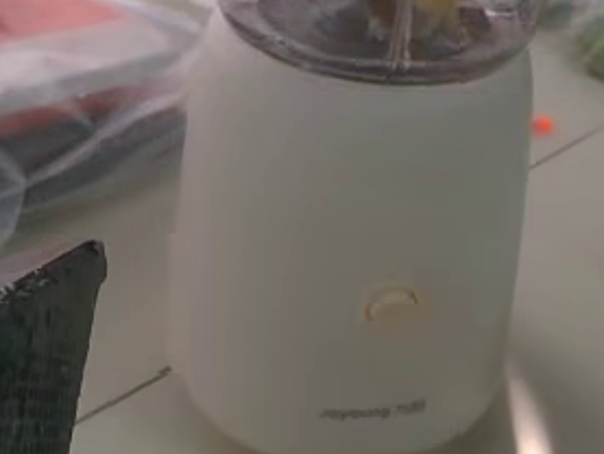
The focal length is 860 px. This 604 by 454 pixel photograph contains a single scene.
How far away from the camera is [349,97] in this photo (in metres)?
0.25

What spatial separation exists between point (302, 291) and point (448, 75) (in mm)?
82

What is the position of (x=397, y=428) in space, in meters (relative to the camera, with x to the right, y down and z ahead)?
(0.033, 0.071, 0.304)

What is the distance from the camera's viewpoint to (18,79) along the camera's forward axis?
1.312 feet

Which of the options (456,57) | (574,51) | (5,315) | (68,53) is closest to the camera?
(5,315)

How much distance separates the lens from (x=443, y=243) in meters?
0.27

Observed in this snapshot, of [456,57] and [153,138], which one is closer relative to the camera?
[456,57]

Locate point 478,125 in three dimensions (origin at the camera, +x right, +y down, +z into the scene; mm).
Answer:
(53, -31, 261)

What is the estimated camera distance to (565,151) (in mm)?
518

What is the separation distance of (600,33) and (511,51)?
0.39 m

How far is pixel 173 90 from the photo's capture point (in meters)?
0.45

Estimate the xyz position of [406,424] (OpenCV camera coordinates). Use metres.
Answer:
(0.036, 0.069, 0.305)

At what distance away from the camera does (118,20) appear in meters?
0.46

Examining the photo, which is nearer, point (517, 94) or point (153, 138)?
point (517, 94)

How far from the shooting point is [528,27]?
0.26 metres

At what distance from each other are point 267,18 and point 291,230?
0.213 ft

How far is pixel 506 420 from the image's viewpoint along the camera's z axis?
1.127ft

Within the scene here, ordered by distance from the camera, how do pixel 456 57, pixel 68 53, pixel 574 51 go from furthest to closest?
1. pixel 574 51
2. pixel 68 53
3. pixel 456 57

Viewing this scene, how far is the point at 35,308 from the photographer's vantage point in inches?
3.24

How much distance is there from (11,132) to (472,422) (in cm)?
23.2

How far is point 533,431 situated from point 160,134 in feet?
0.75

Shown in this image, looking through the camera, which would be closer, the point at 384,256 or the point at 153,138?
the point at 384,256

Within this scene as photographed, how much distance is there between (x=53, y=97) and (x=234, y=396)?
7.00 inches
